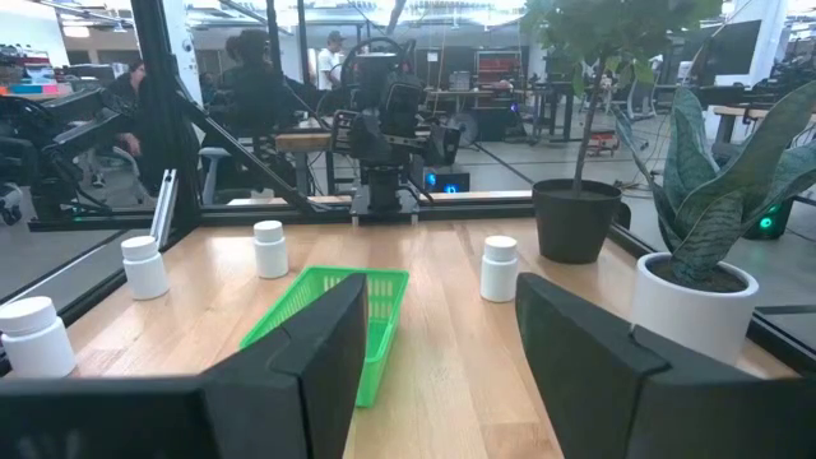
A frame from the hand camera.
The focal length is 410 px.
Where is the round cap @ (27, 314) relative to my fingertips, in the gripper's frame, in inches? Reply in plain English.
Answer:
Using the gripper's own axes, the move from the fingertips to the round cap @ (27, 314) is 13.0 inches to the left, 5.2 inches down and 7.9 inches forward.
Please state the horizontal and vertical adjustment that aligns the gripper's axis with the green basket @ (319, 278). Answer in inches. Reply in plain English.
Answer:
The sideways and vertical offset from the gripper's axis to the green basket @ (319, 278) is 4.0 inches to the left and 5.6 inches down.
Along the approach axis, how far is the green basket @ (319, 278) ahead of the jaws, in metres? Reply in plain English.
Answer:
In the gripper's forward direction, the gap from the tips to the green basket @ (319, 278) measures 0.287 metres.
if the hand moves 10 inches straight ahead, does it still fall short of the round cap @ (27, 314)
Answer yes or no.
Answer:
No
